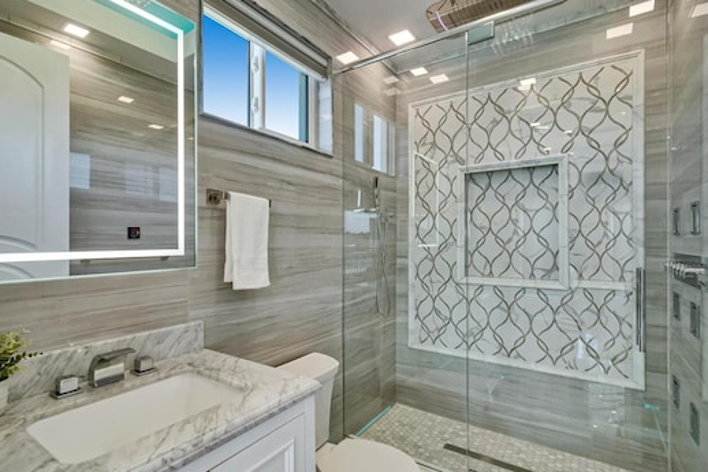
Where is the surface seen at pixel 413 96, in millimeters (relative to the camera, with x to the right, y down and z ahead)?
(440, -1057, 2815)

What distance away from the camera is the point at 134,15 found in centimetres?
126

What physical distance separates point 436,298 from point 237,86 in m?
1.97

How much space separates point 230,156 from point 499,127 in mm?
1836

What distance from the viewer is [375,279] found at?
2727 mm

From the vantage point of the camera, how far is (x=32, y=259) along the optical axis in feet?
3.24

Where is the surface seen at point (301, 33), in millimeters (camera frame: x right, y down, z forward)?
(-304, -1142, 2052)

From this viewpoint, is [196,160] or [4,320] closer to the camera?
[4,320]

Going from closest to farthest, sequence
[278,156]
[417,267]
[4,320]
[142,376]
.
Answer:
1. [4,320]
2. [142,376]
3. [278,156]
4. [417,267]

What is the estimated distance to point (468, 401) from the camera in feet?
8.46

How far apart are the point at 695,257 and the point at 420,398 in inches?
73.8

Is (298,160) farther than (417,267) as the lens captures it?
No

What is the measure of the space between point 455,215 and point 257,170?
154 cm

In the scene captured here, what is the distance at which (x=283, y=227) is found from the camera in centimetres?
191

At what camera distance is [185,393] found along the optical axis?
1.20 metres

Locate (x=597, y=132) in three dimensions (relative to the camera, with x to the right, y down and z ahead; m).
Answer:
(1.47, -0.63, 2.32)

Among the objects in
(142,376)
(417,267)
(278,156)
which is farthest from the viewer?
(417,267)

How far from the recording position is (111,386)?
3.58ft

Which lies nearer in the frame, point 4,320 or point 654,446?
point 4,320

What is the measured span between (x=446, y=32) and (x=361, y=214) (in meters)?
1.25

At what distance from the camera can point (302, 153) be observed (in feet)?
6.74

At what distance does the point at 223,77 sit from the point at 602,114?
2.20m

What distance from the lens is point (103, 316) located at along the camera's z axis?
1.16 metres
